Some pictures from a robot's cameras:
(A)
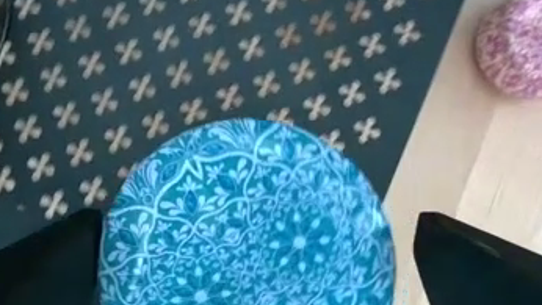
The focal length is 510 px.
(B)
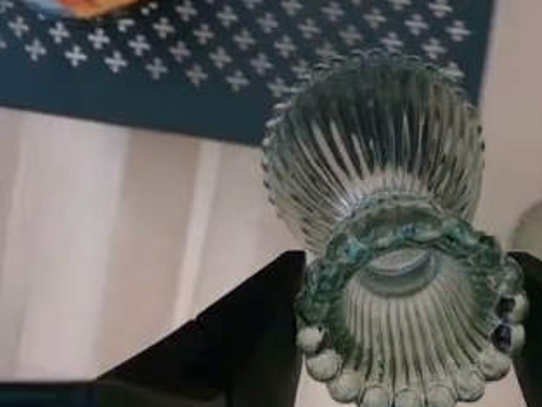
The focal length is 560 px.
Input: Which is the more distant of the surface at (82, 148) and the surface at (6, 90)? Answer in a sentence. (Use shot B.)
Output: Checking the surface at (82, 148) against the surface at (6, 90), the farther from the camera turns out to be the surface at (82, 148).
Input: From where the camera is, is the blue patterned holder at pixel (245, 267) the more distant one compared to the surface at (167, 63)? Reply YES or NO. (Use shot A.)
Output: NO
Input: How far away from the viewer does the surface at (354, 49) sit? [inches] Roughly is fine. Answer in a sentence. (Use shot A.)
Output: The camera sees the surface at (354, 49) at a depth of 6 inches.
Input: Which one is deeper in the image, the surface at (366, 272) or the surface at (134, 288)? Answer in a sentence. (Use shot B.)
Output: Depth comparison of the surface at (134, 288) and the surface at (366, 272): the farther is the surface at (134, 288).
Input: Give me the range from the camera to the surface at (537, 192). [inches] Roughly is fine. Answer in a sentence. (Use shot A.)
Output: The range from the camera to the surface at (537, 192) is 12 inches.
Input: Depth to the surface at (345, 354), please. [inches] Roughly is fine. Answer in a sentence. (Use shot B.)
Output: Measured from the camera, the surface at (345, 354) is 4 inches away.
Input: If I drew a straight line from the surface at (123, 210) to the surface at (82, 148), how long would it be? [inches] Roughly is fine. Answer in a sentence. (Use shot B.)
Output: The segment joining the surface at (123, 210) and the surface at (82, 148) has a length of 2 inches.
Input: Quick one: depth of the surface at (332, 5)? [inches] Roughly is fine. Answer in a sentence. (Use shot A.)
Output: Seen from the camera, the surface at (332, 5) lies at a depth of 6 inches.
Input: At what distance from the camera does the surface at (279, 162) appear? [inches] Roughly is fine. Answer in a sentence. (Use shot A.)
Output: The surface at (279, 162) is at a depth of 4 inches.
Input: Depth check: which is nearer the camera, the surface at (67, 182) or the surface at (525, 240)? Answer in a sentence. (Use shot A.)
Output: Looking at the surface at (67, 182) and the surface at (525, 240), what sits nearer the lens is the surface at (67, 182).
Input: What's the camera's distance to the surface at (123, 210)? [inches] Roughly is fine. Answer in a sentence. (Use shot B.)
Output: From the lens, the surface at (123, 210) is about 15 inches away.
